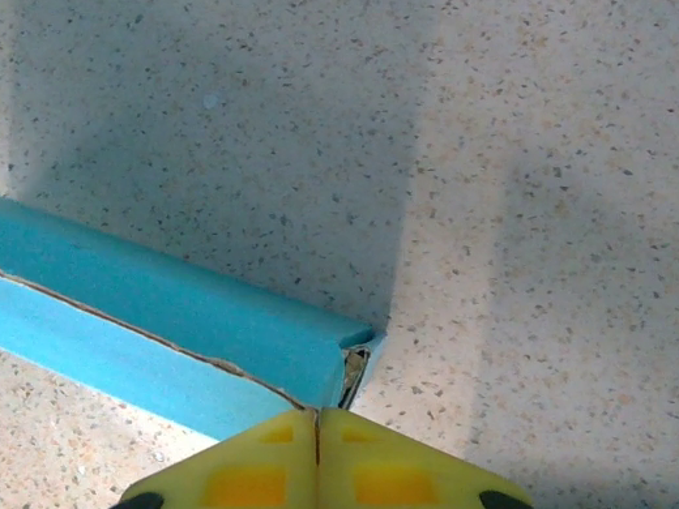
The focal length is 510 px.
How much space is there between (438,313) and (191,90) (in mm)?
163

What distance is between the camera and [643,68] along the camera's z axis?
0.744 ft

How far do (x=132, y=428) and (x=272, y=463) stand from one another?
0.658 feet

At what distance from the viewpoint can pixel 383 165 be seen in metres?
0.24

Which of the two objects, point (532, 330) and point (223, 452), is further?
point (532, 330)

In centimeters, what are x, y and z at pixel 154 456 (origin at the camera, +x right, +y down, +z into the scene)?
(-8.8, 9.6, 23.9)

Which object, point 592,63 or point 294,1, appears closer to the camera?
point 592,63

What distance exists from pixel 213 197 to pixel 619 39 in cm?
19.8

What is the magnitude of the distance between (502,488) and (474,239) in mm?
173

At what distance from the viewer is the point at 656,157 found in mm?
223

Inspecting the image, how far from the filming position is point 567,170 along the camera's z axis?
8.93 inches

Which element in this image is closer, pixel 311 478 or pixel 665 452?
pixel 311 478

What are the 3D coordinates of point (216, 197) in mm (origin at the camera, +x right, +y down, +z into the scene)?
(-60, -28, 247)

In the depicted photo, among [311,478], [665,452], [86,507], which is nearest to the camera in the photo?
[311,478]

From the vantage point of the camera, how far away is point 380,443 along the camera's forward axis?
7.7 cm

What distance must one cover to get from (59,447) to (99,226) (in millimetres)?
112

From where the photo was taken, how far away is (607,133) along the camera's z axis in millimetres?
226

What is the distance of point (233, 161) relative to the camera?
247mm

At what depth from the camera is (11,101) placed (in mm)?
268

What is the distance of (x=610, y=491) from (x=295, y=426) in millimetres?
188

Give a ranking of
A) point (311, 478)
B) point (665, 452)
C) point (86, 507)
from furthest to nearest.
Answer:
point (86, 507) → point (665, 452) → point (311, 478)

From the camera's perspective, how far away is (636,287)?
0.22 metres

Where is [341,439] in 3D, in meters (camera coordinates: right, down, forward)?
(0.000, 0.028, 0.079)
